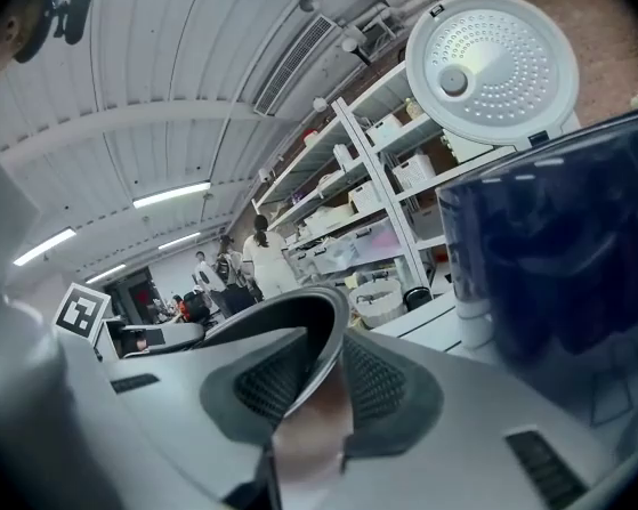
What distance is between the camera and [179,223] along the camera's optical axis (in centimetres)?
367.6

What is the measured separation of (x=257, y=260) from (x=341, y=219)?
3.324 ft

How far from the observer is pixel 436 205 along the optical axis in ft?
3.43

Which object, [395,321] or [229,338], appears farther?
[395,321]

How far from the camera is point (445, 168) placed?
1.31 m

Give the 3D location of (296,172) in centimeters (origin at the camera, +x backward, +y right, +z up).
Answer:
(-198.4, -28.6, 101.7)

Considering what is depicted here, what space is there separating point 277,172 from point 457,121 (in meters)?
3.10

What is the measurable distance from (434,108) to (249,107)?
2346mm

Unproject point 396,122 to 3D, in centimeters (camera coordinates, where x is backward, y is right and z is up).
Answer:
(-101.8, 58.4, 99.1)

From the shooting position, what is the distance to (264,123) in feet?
6.81

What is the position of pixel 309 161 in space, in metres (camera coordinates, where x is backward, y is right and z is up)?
(-1.837, -0.109, 1.090)

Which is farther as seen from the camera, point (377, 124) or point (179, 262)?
point (179, 262)

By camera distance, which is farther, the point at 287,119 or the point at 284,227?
the point at 284,227

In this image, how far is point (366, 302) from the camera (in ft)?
3.92

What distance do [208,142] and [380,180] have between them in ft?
7.72

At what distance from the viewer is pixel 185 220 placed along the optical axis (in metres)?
3.76

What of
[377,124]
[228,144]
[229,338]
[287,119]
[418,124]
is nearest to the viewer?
[229,338]

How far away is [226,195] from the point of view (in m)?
3.75

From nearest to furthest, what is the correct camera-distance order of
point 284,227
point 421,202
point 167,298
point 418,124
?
1. point 418,124
2. point 421,202
3. point 284,227
4. point 167,298

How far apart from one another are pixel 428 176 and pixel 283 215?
171.8 cm

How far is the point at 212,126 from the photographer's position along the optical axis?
1655 mm

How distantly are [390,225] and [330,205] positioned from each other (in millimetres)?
1195

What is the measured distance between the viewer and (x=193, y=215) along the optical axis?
3715 millimetres
